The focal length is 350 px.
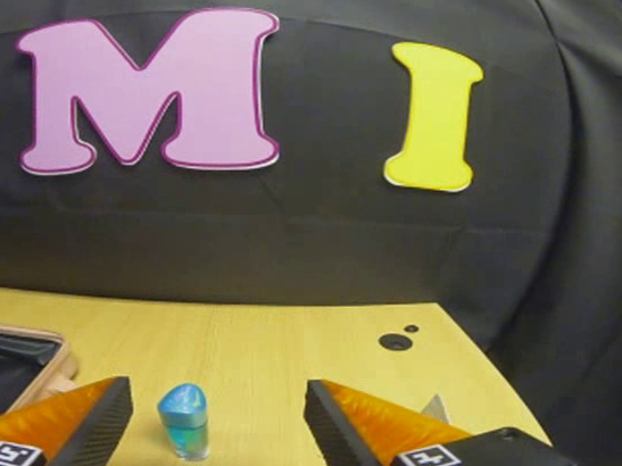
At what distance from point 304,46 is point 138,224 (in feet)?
1.247

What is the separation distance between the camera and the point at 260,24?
0.364 meters

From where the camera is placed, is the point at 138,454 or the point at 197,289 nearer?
the point at 138,454

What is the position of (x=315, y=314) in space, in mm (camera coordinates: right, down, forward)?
(11, 156, 579)

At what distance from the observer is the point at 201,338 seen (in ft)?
1.535

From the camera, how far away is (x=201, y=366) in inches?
15.98

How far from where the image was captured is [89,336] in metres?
0.414

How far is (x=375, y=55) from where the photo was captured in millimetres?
417

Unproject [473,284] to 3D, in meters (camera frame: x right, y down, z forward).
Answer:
(0.361, 0.108, 0.662)

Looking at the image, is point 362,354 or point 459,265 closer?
point 362,354

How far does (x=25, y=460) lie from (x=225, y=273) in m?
0.497

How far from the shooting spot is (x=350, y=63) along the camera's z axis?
41.6 cm

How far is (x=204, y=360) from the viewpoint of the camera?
1.373ft

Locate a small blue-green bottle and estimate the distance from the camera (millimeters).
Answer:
[182, 419], 198 millimeters

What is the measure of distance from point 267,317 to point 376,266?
211mm

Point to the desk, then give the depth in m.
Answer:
(234, 367), 0.415 m

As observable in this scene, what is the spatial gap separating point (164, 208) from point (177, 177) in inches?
2.26

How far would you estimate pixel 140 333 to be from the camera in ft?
1.472
